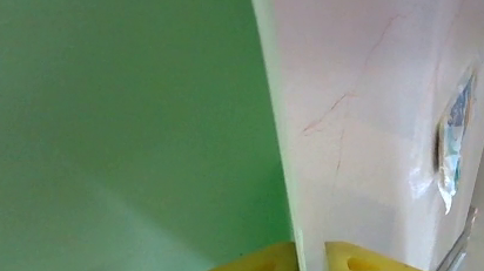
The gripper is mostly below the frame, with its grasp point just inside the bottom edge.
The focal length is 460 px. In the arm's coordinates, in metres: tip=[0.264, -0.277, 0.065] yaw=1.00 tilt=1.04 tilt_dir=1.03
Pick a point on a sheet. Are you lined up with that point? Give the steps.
Sheet: pixel (92, 106)
Going straight down, the gripper lands at: (143, 192)
Error right in the image ~ -0.009 m
Error up in the image ~ 0.029 m
Image right, in the arm's axes = (cos(yaw), sin(yaw)) = (cos(1.00), sin(1.00)) = (0.540, 0.841)
Image up, in the arm's axes = (-sin(yaw), cos(yaw)) = (-0.841, 0.540)
Move = error right * image right + error up * image up = -0.009 * (0.540, 0.841) + 0.029 * (-0.841, 0.540) = (-0.029, 0.008) m
New position = tip + move = (0.264, -0.277) + (-0.029, 0.008) = (0.235, -0.269) m
Length of the move = sqrt((-0.029)**2 + 0.008**2) = 0.030 m
Lined up (within 0.02 m)? 0.030 >= 0.02, so no
